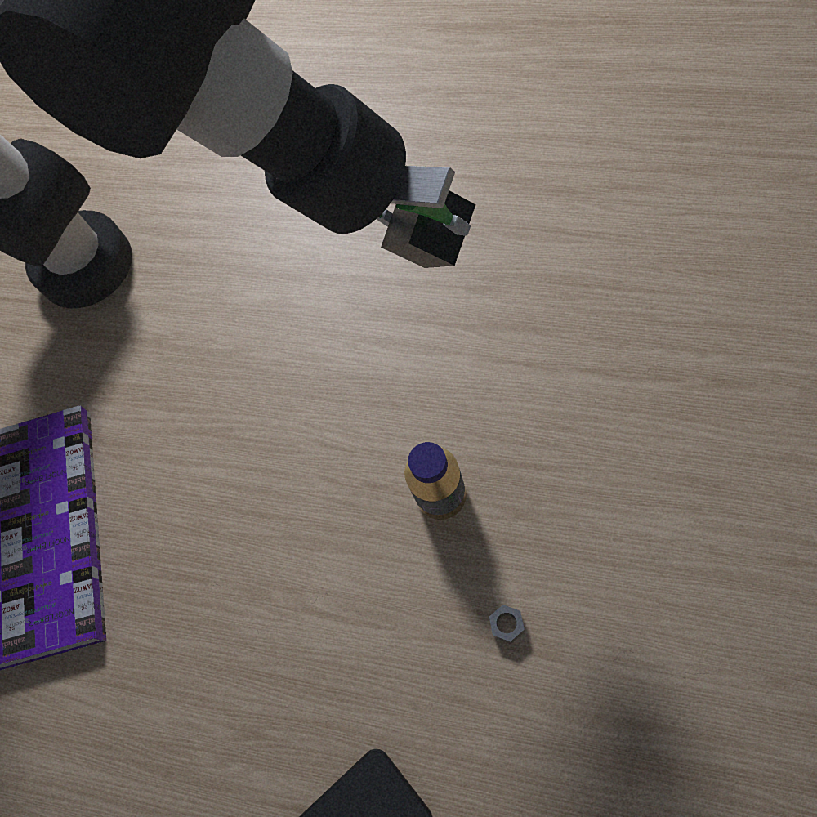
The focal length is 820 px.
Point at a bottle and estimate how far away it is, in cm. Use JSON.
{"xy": [435, 480], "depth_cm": 64.3}
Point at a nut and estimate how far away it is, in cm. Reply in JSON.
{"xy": [501, 613], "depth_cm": 66.0}
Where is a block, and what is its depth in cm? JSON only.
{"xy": [427, 234], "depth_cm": 51.3}
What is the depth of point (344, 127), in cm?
43.1
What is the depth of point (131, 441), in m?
0.795
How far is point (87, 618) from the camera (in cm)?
70.9
